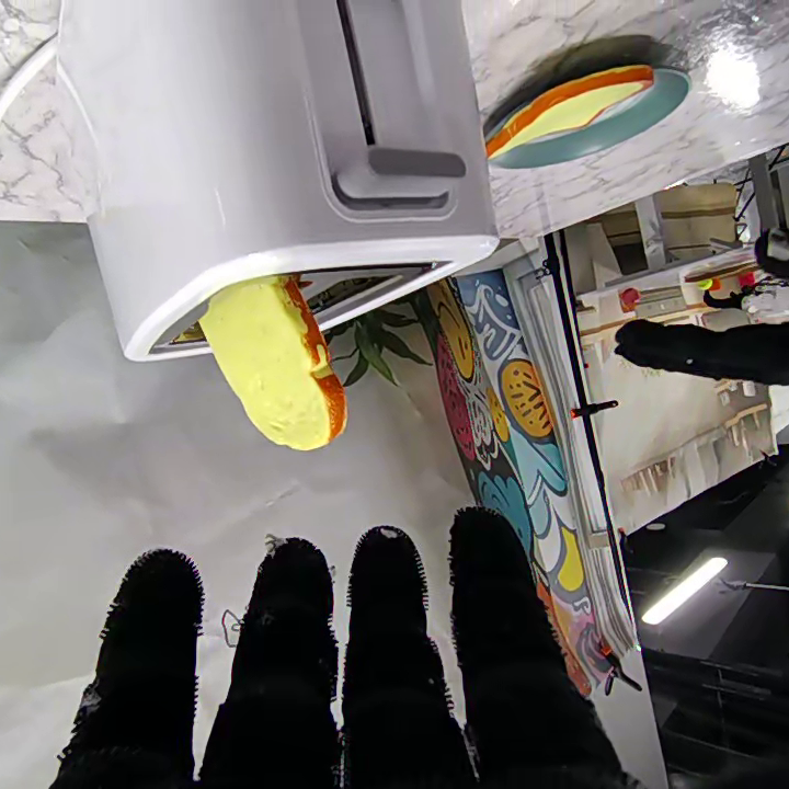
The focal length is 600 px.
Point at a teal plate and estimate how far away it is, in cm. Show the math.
Position in the image: (636, 113)
Edge pixels: (524, 168), (688, 78)
Size in the image = sqrt((688 - 524)**2 + (168 - 78)**2) = 187 px
Physical size ~ 16.3 cm
Distance = focal length * physical size / size in the image = 600 * 16.3 / 187 = 52.3 cm
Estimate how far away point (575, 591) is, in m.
1.329
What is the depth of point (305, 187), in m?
0.191
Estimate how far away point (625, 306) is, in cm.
269.9
